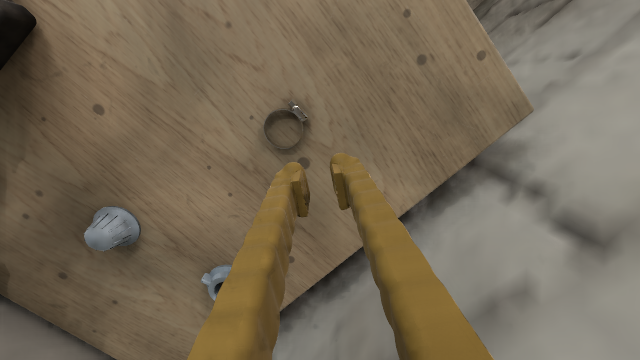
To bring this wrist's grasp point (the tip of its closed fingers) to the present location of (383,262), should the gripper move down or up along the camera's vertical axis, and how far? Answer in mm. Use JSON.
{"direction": "down", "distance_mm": 30}

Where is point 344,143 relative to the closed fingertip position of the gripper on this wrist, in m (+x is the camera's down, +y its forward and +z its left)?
(-0.042, 0.052, -0.028)

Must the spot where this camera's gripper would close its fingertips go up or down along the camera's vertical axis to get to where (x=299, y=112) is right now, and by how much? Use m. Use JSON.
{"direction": "up", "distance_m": 0.070}

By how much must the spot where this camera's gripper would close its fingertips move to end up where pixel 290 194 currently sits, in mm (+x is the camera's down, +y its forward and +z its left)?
(10, -45, 22)

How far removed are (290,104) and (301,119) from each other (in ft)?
0.061

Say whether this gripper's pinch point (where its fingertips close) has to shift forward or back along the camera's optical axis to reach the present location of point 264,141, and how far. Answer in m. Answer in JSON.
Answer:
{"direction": "forward", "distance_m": 0.049}

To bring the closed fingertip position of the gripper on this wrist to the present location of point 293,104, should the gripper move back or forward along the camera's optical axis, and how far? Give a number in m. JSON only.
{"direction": "forward", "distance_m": 0.027}

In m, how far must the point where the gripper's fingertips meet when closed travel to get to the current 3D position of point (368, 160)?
0.085

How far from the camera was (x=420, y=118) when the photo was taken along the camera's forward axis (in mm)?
279

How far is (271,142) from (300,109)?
0.159 feet

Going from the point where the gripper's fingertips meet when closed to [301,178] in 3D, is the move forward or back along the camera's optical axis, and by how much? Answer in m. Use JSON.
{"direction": "back", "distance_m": 0.028}

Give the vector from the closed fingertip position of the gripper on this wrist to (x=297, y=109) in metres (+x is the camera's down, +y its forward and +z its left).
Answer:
(-0.073, 0.027, 0.023)

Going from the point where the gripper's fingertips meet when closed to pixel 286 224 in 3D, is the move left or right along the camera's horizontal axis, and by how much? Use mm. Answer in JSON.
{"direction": "left", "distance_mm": 20}

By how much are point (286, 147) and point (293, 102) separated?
0.048 m

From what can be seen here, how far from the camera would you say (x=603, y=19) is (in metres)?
0.375

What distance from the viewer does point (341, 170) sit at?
0.201 m

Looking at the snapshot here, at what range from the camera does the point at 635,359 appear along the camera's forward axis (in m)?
0.141

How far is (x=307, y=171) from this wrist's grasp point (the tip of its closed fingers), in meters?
0.064

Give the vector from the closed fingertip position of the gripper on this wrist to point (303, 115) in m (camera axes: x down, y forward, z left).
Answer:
(-0.067, 0.029, 0.017)

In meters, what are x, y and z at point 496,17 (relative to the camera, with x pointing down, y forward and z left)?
(-0.477, 0.748, -0.518)
